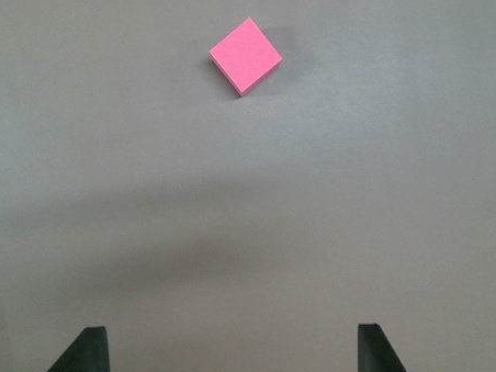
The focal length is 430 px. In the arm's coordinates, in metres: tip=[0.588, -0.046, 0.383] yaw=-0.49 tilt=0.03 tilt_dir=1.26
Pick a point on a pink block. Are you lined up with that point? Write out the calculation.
Pink block: pixel (246, 56)
Spot straight below the gripper: (253, 196)
Offset right in the image ≈ -0.004 m
Offset up in the image ≈ 0.167 m
Image right, in the arm's axes = (cos(yaw), sin(yaw)) = (cos(-0.49), sin(-0.49)) = (0.882, -0.471)
Image up, in the arm's axes = (-sin(yaw), cos(yaw)) = (0.471, 0.882)
Move = offset right × image right + offset up × image up = -0.004 × (0.882, -0.471) + 0.167 × (0.471, 0.882) = (0.075, 0.149) m
Goal = tip + move = (0.588, -0.046) + (0.075, 0.149) = (0.663, 0.103) m
Distance to move = √(0.075² + 0.149²) = 0.167 m
Lined up (within 0.02 m)? 0.167 ≥ 0.02, so no
